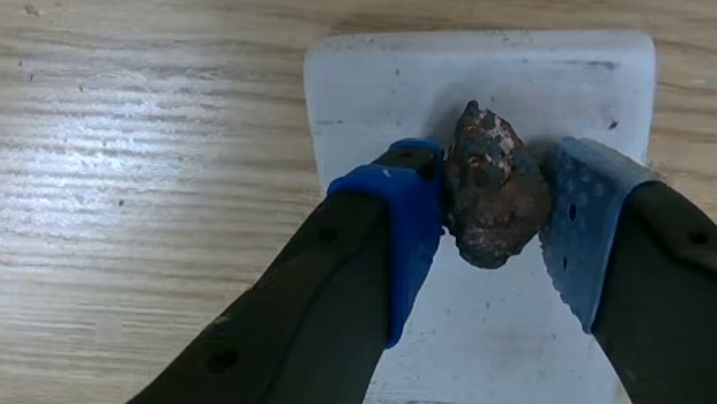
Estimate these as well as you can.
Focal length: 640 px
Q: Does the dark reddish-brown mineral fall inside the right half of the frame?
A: Yes
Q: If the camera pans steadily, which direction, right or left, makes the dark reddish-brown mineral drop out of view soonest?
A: Left
